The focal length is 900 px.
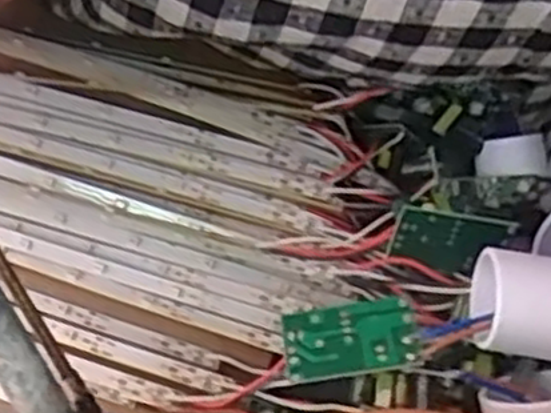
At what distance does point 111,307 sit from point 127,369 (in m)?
0.024

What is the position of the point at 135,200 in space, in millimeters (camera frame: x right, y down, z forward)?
(-46, -2, 291)

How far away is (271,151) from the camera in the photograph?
1.014 feet

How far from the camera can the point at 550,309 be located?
256mm

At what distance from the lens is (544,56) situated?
26.3 centimetres

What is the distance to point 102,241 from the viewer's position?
0.286m

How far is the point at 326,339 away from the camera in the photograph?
0.252m

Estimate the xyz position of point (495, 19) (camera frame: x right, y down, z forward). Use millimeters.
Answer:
(56, -48, 245)

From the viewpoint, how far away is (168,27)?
0.266 m

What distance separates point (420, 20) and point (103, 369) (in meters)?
0.134

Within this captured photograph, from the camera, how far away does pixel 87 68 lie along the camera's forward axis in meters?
0.301

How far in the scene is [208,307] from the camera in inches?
11.23

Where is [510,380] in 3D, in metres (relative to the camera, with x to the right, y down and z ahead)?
(0.064, 0.049, 0.264)

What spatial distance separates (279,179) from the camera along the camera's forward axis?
30.2cm

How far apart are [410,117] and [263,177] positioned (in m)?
0.065
